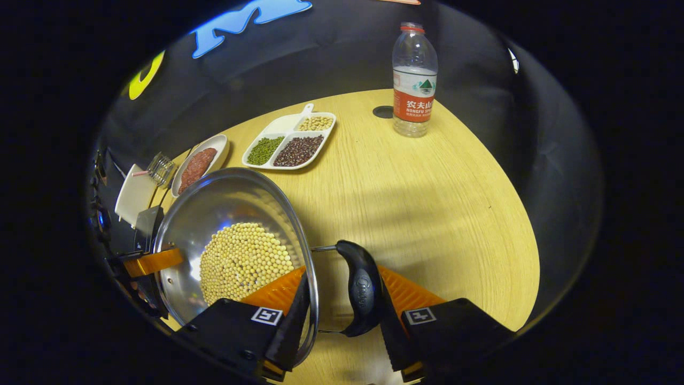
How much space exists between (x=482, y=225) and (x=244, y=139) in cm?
50.4

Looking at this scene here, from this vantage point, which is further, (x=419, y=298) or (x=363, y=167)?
(x=363, y=167)

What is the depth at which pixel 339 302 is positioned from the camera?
13.8 cm

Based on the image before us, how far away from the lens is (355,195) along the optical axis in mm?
206

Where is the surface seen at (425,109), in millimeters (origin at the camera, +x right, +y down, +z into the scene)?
(120, -144, 199)

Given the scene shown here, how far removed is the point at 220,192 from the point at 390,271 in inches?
8.48

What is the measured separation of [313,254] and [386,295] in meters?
0.105

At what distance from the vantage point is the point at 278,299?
81mm

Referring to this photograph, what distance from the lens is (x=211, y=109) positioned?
1.171ft

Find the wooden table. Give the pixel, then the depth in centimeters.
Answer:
[428, 203], 18.0 centimeters

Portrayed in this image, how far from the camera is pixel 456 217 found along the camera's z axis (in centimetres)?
16.3

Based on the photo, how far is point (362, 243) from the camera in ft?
0.557

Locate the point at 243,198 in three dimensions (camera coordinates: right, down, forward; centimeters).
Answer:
(-11.9, 0.2, 18.1)

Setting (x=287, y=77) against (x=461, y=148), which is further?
(x=287, y=77)

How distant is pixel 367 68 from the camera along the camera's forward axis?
0.332m

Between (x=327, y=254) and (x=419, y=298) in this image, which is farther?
(x=327, y=254)

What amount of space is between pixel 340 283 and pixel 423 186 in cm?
15.6

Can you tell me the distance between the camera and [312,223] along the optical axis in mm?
195
